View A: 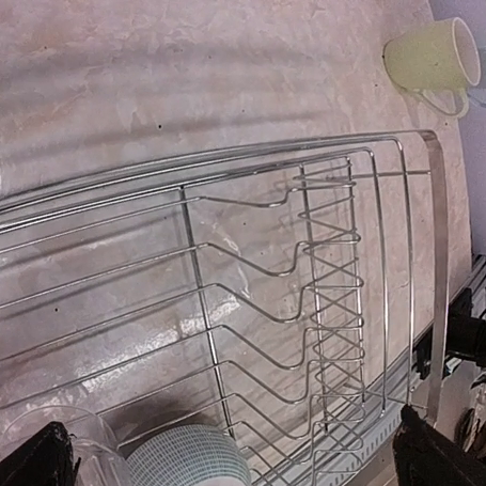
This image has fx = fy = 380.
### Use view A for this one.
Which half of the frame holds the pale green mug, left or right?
right

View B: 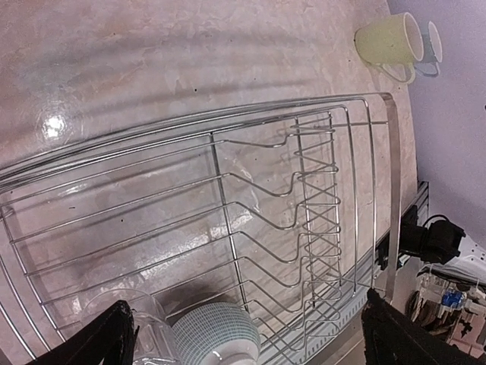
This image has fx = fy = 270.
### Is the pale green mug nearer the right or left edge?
right

